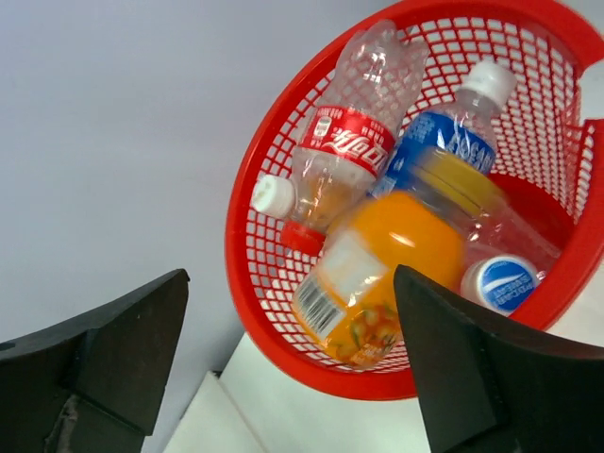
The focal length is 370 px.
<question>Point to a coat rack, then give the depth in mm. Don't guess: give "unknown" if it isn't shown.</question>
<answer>unknown</answer>
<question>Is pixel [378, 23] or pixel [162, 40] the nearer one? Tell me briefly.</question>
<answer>That's pixel [378, 23].</answer>
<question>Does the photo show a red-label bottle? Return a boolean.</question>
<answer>True</answer>
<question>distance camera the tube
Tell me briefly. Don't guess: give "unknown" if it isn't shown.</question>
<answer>unknown</answer>
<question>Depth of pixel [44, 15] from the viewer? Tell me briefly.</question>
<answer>About 318 millimetres from the camera.</answer>
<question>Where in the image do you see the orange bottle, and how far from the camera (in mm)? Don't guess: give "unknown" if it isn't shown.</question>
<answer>[377, 268], 181 millimetres</answer>
